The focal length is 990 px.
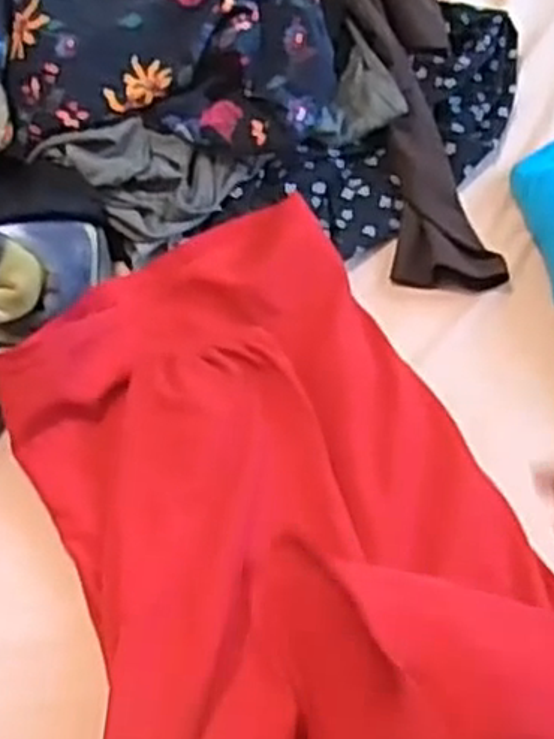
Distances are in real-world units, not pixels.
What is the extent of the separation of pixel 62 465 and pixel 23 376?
0.070 meters

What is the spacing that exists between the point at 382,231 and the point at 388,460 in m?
0.227

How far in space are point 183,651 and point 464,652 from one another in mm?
174

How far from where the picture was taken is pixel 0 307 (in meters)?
0.726

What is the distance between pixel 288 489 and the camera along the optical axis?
68.1 centimetres

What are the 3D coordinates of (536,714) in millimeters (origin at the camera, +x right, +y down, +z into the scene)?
(143, 190, 537)

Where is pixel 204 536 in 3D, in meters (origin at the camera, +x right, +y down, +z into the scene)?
(-0.048, 0.111, 0.655)

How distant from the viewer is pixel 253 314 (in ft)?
2.536

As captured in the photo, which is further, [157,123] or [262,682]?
[157,123]

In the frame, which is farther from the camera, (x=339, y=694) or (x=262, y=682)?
(x=262, y=682)

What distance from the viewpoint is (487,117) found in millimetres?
904

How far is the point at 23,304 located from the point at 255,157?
0.238 m

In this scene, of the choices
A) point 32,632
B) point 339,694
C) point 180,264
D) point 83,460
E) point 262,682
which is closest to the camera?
point 339,694

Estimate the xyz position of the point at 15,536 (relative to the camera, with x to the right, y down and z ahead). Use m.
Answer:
(-0.180, 0.115, 0.680)

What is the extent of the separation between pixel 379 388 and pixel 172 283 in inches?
7.35

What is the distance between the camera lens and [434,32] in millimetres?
904

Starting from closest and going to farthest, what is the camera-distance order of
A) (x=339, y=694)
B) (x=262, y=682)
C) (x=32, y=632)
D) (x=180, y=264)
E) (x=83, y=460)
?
1. (x=339, y=694)
2. (x=262, y=682)
3. (x=32, y=632)
4. (x=83, y=460)
5. (x=180, y=264)

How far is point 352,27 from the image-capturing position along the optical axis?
87.7cm

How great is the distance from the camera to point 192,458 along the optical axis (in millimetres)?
691

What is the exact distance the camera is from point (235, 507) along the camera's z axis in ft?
2.195

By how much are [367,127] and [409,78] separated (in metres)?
0.059

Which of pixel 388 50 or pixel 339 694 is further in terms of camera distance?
pixel 388 50

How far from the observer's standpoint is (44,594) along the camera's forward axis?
653mm
